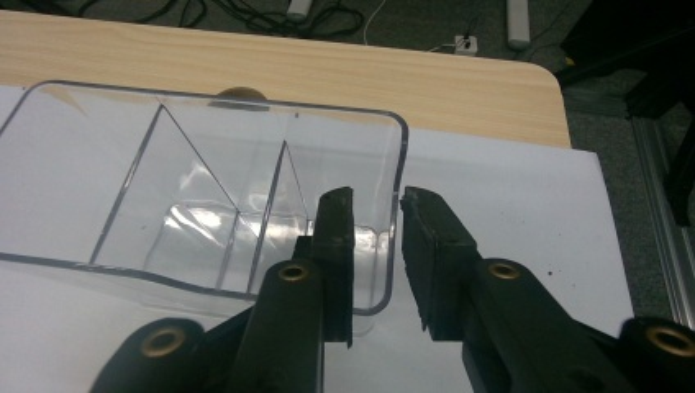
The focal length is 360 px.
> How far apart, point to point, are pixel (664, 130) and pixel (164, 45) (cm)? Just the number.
126.1
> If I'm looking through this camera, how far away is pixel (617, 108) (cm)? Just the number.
103.2
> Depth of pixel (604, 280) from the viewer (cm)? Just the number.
19.3
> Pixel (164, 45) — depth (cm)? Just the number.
30.1
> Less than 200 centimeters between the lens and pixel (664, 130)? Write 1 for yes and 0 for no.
1
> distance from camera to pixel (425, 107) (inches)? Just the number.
10.7
